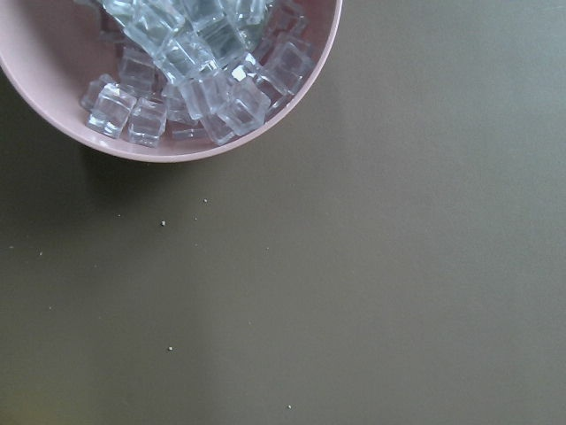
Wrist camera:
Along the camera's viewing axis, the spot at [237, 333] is 32.6cm out.
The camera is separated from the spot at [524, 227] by 32.9cm.
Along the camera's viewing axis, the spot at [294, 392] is 32.9cm out.
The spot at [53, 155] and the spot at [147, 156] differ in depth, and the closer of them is the spot at [147, 156].
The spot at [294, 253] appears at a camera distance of 32.6cm.
